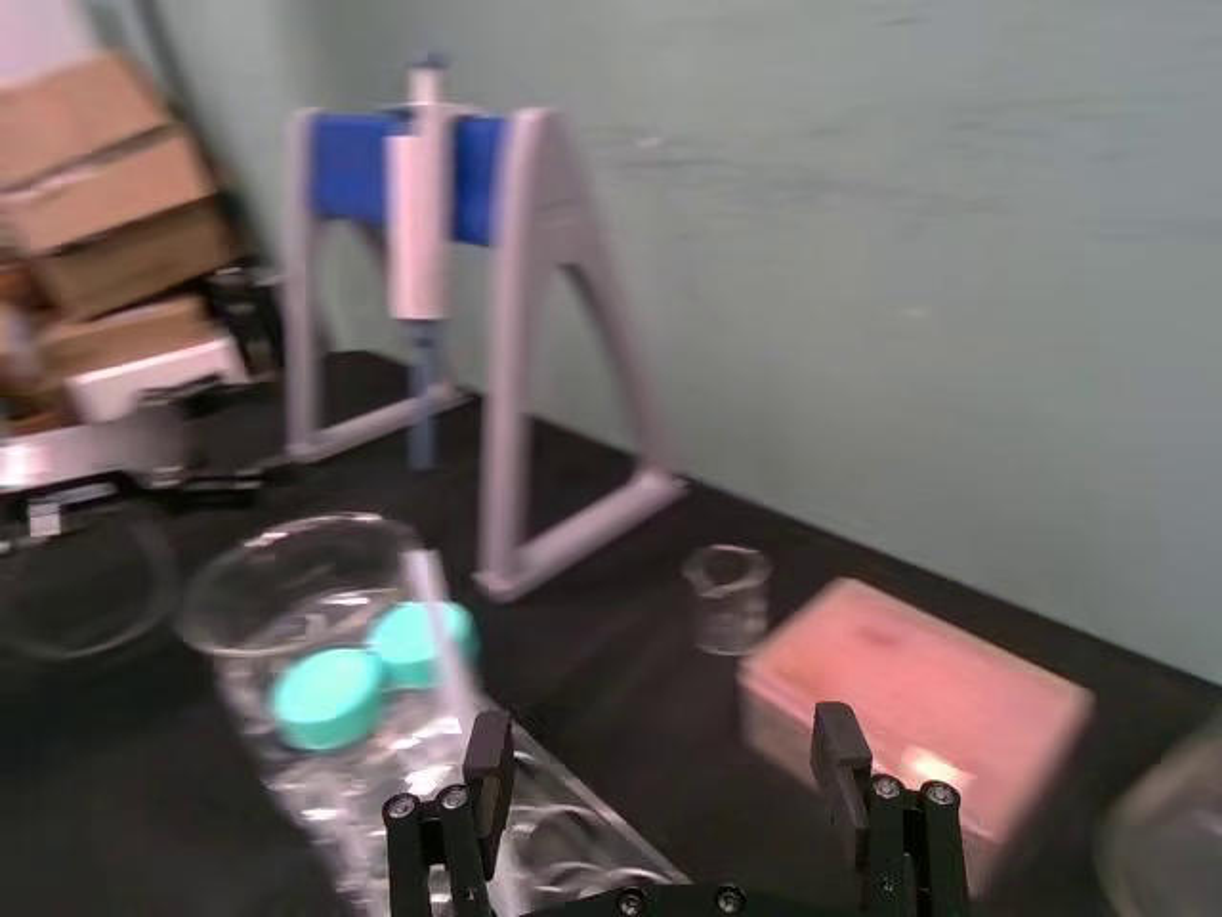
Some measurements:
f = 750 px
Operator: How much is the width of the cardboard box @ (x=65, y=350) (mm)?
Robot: Approx. 98 millimetres.
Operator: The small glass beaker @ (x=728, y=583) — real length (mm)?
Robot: Approx. 59 millimetres.
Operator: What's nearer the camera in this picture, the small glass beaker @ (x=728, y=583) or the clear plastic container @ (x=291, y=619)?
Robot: The clear plastic container.
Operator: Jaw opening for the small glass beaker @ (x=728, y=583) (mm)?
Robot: Approx. 41 millimetres.
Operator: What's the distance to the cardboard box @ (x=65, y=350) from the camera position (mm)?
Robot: Approx. 1540 millimetres.
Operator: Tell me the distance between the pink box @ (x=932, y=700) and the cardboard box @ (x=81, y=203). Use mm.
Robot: Approx. 1798 millimetres.
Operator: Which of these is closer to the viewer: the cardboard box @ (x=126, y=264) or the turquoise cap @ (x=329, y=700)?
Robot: The turquoise cap.
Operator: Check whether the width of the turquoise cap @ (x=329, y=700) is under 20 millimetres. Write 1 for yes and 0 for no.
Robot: 0
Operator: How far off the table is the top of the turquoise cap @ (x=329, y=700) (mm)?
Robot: Approx. 125 millimetres.
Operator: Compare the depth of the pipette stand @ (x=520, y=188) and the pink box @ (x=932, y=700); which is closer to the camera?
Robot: The pink box.
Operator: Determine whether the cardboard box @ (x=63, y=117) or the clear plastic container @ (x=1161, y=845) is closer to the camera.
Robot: The clear plastic container.
